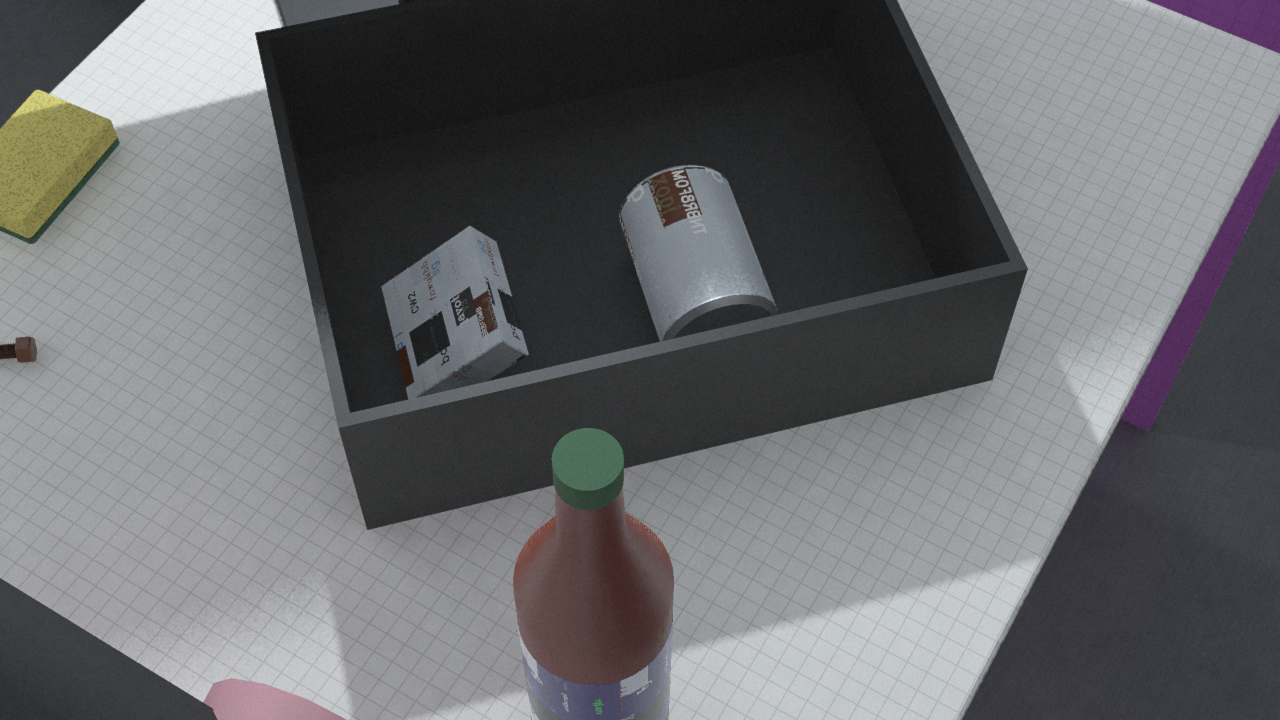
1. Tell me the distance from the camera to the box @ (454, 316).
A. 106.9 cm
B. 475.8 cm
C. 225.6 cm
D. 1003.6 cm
A
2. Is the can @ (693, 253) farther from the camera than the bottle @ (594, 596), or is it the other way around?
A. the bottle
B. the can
B
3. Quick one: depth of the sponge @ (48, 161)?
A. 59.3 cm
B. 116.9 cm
B
